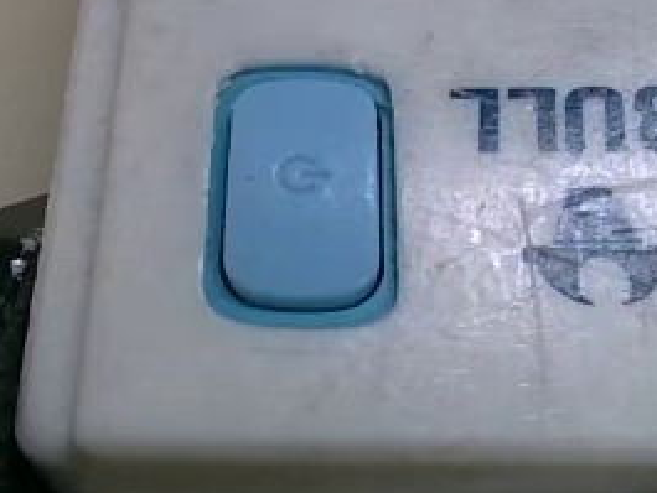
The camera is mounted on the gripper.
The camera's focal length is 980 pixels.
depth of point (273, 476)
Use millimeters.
about 65 millimeters
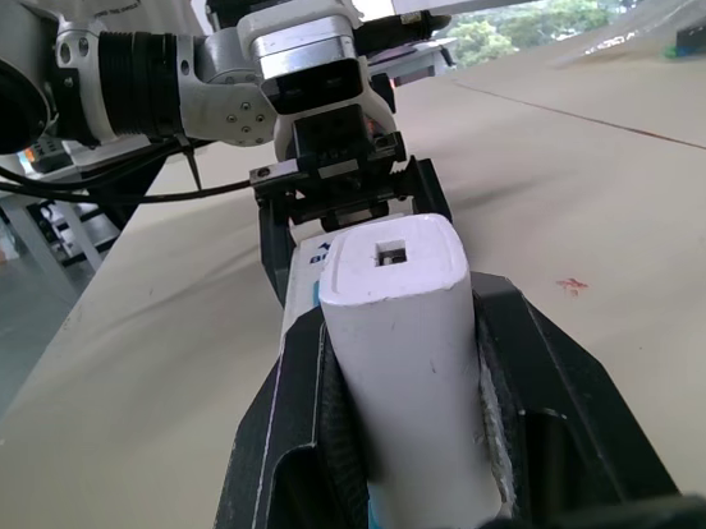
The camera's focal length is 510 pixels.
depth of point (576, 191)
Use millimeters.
about 266 millimeters
